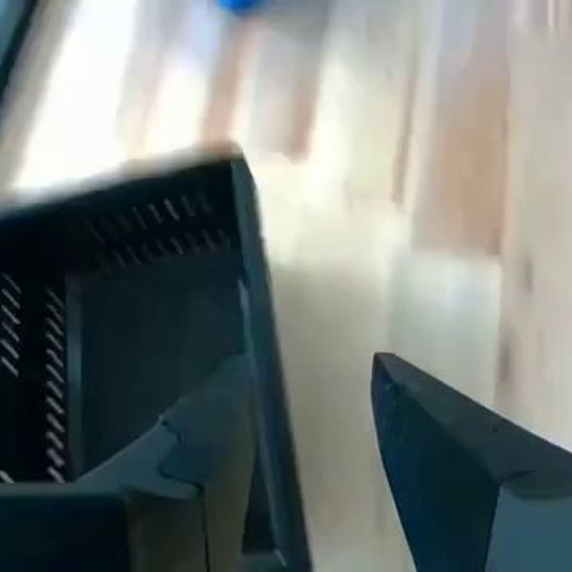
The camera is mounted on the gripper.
Does the black basket seen at (110, 318) appear on the left or right relative to the tool tip?
=> Left
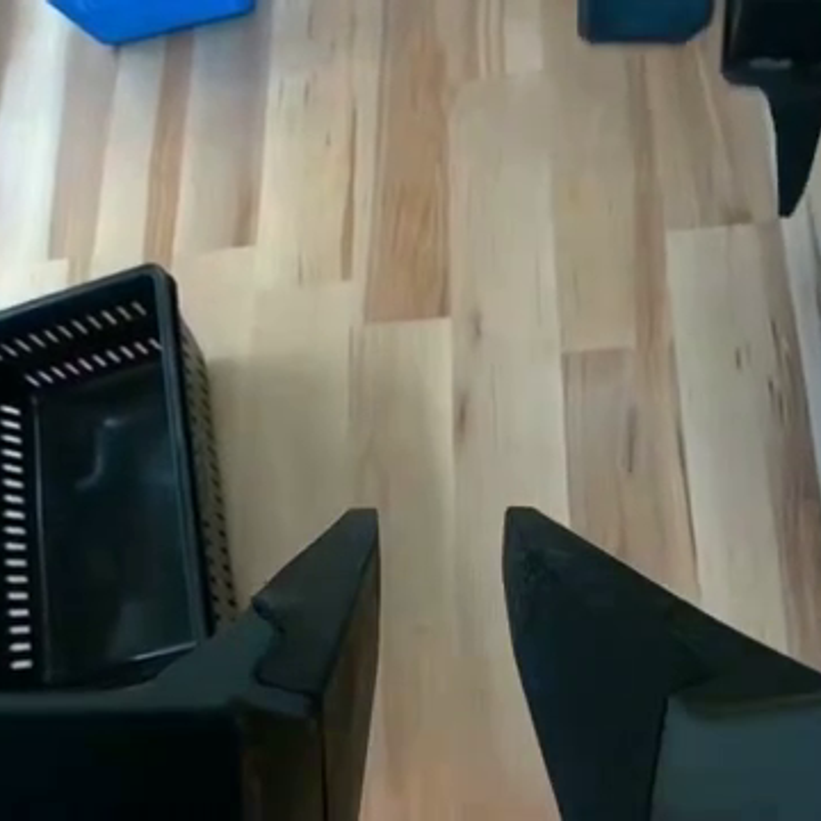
Does the black basket seen at (60, 502) appear on the left or right relative to the tool tip?
=> Left
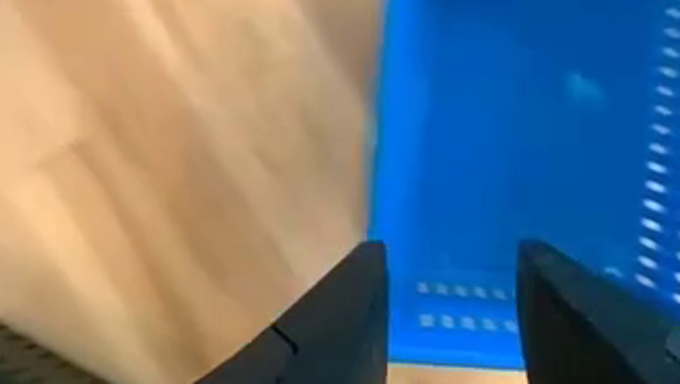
Does the blue basket seen at (569, 91) appear on the left or right relative to the tool tip?
=> Right
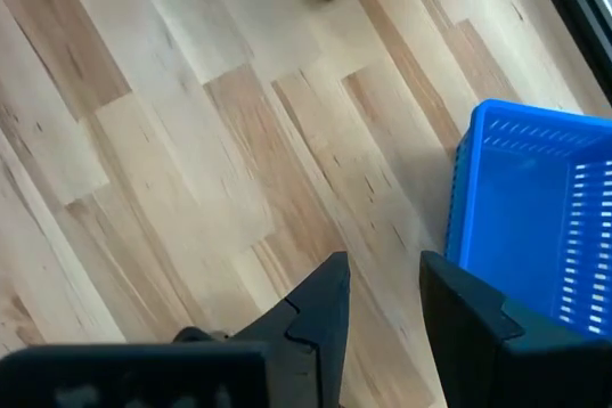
Does the blue basket seen at (553, 220) appear on the left or right relative to the tool tip?
=> Right
